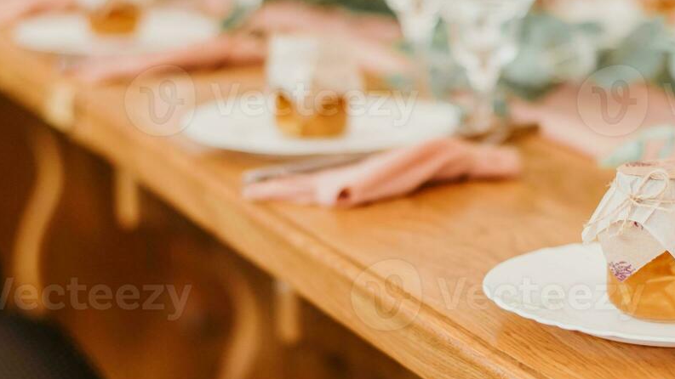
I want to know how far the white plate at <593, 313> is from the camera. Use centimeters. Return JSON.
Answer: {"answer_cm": 123.8}
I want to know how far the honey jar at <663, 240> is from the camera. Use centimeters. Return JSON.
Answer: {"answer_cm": 120.7}
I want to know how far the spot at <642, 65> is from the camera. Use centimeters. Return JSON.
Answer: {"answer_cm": 178.7}
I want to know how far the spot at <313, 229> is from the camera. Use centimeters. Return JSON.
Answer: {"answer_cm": 144.2}
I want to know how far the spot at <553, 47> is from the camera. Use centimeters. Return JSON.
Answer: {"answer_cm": 186.2}
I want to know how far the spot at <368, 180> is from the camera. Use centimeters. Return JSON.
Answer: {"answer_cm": 149.2}
